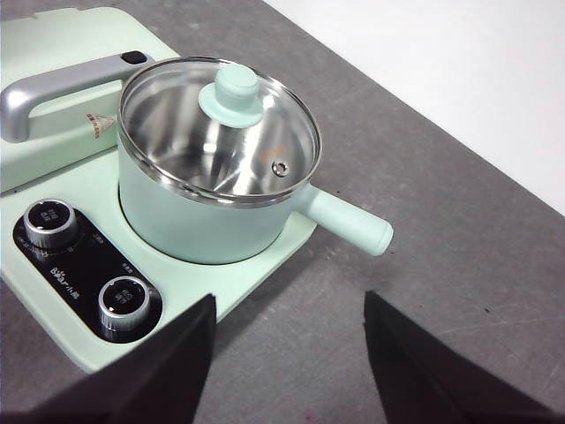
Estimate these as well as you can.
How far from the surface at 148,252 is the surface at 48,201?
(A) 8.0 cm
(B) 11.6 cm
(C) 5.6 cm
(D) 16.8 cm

(A)

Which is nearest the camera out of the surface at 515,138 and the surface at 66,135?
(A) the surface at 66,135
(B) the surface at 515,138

(A)

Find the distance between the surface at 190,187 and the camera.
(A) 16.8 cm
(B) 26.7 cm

(B)

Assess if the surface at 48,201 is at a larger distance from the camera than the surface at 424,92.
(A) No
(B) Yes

(A)

